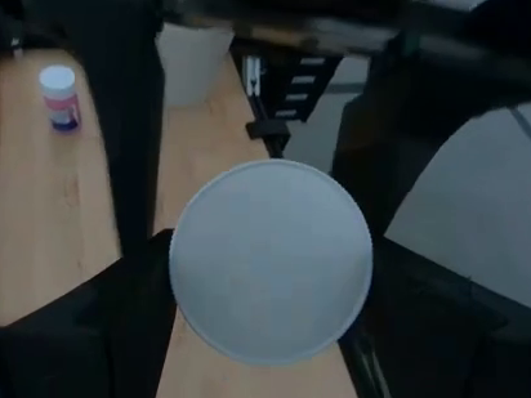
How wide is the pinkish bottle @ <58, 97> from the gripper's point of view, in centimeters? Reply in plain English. The pinkish bottle @ <58, 97> is roughly 3.5 cm across.
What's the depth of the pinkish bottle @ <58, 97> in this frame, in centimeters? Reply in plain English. Seen from the camera, the pinkish bottle @ <58, 97> lies at a depth of 47.0 cm.
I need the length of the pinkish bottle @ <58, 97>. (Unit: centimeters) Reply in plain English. The estimated length of the pinkish bottle @ <58, 97> is 8.1 cm.
